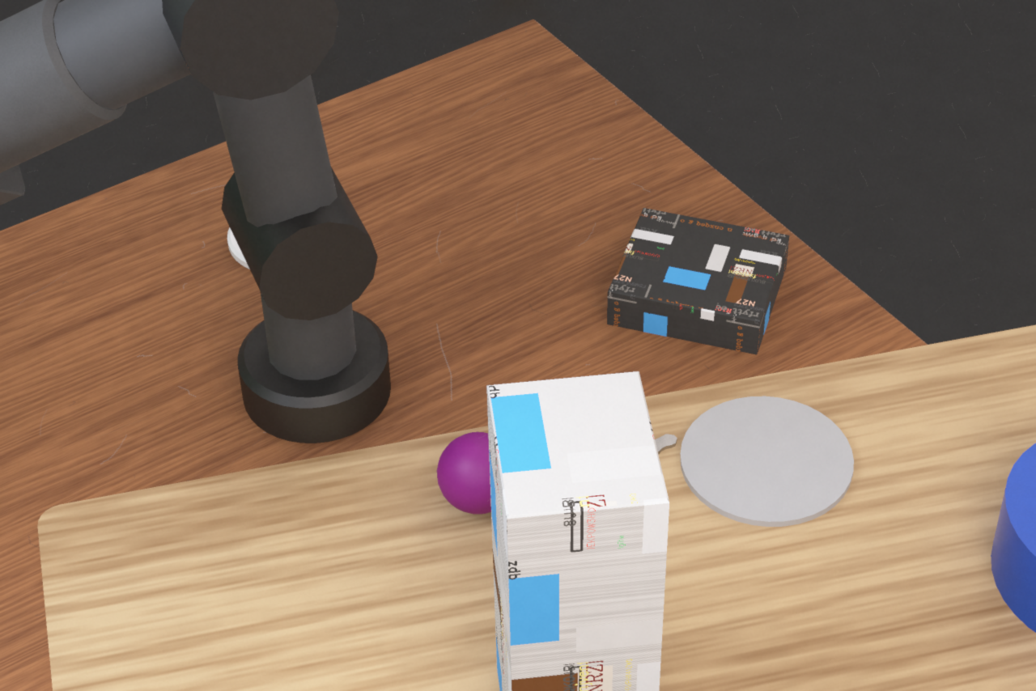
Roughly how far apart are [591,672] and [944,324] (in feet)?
5.460

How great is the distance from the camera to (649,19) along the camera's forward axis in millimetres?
2931

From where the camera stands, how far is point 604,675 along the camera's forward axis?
868 millimetres

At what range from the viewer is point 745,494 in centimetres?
105.4

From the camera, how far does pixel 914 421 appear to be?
1097 millimetres

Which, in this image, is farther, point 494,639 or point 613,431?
point 494,639

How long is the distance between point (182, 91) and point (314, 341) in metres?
1.833

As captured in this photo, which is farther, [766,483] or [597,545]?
[766,483]

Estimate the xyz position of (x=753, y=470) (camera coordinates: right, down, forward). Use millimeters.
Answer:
(125, 66, 1067)

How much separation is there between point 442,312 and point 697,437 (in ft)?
0.580

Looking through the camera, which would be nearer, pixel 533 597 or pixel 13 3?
pixel 533 597

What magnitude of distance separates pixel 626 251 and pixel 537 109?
182mm

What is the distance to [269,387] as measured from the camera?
107.4 cm

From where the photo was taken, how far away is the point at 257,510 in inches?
41.61

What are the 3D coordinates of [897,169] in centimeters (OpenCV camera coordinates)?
(50.4, -23.4, 266.9)

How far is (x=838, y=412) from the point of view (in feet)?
3.618

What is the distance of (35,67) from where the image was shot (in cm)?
79.1
